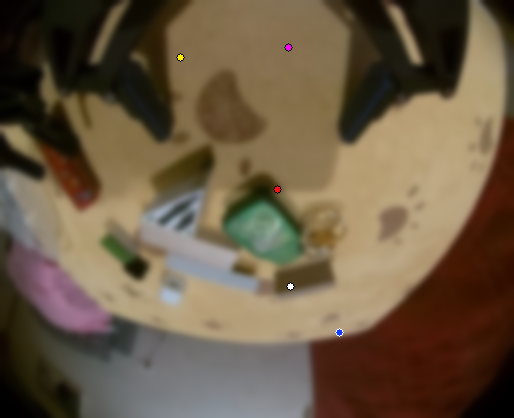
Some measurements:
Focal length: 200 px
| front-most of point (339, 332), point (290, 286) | Point (290, 286) |
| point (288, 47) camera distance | 0.083 m |
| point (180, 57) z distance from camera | 0.086 m |
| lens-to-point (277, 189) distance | 0.138 m |
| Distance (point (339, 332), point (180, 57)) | 0.530 m |
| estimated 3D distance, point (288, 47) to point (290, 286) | 0.192 m |
